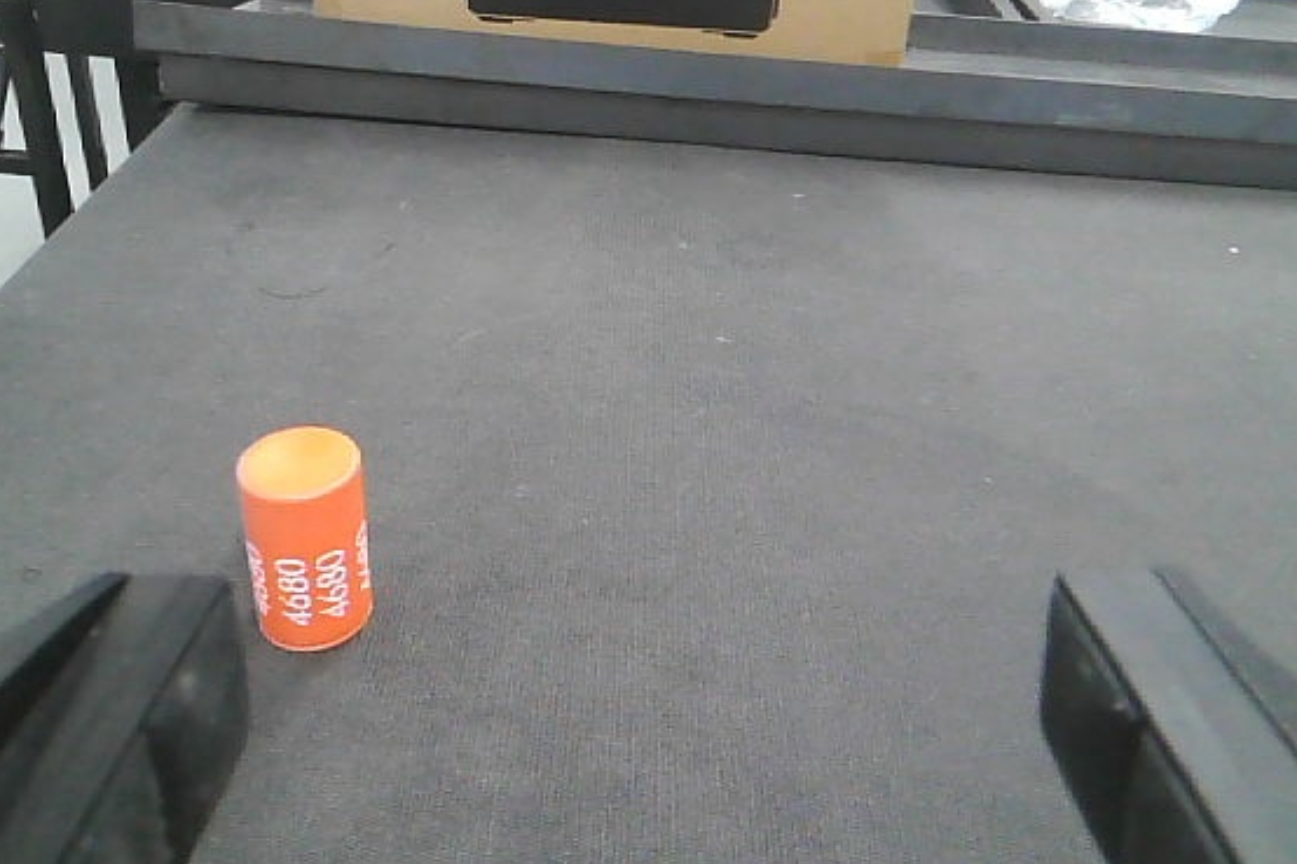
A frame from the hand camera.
**Question:** What's the minimum gripper opening that fits around the orange cylinder at (298, 474), in inches?
**Answer:** 1.9 inches.

**Question:** Can you estimate how long the orange cylinder at (298, 474) is, in inches?
**Answer:** 3.4 inches.

